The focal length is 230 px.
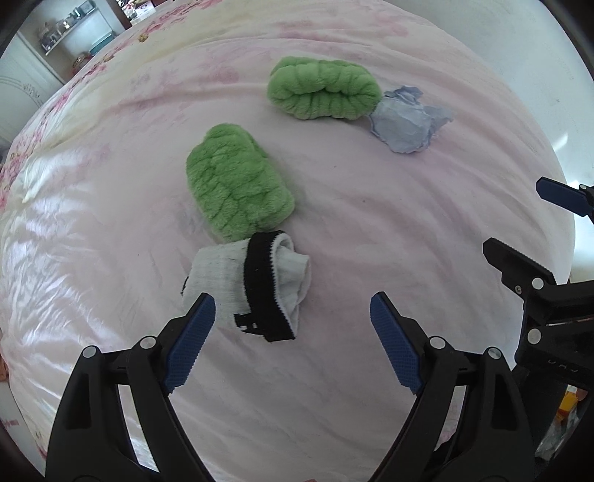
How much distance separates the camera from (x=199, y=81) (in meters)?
0.25

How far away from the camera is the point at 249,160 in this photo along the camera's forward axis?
0.17 meters

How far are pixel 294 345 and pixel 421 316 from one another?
0.385 feet

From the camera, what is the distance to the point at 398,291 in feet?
0.59

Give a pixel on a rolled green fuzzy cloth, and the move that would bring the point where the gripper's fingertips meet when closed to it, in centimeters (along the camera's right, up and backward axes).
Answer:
(323, 92), offset (3.3, 18.0, -6.4)

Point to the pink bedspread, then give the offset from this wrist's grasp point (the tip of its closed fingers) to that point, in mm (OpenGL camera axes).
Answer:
[408,241], offset (108, 31, -59)

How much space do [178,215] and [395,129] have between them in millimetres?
234

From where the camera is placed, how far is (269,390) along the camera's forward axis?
172mm

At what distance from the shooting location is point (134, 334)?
0.19 m

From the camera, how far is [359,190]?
0.20 metres

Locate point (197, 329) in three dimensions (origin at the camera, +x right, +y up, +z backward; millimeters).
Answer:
(-42, -41, -90)

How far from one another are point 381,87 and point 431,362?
28.8 cm

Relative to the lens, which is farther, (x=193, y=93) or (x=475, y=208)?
(x=193, y=93)

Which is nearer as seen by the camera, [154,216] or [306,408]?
[306,408]

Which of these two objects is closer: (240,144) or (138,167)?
(240,144)

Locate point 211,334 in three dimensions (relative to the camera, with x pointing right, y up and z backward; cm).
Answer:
(-7.4, -9.0, -19.0)

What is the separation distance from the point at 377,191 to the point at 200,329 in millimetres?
184

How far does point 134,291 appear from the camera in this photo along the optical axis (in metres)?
0.20

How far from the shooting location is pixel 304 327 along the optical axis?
18.4 cm

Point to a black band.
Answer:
[256,285]
